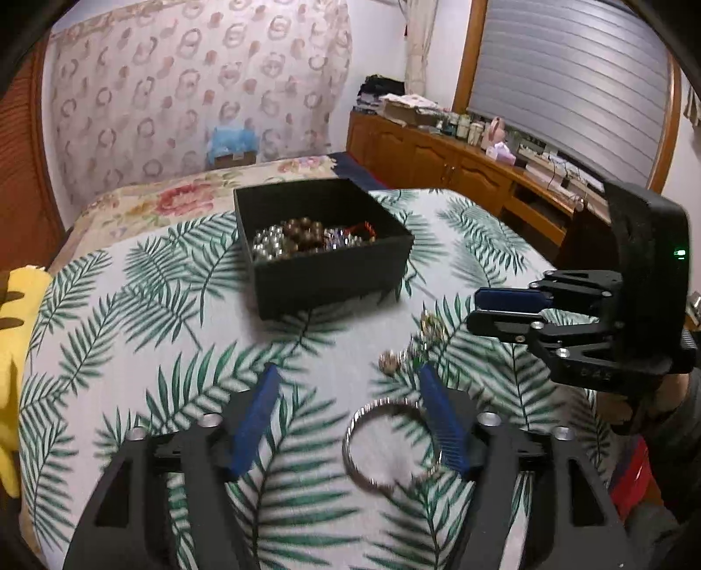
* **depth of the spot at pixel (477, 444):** 7 cm.
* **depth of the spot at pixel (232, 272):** 23 cm.
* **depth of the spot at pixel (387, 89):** 163 cm.
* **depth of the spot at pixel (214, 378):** 16 cm.
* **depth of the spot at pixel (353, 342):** 20 cm.
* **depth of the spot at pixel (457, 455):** 7 cm.
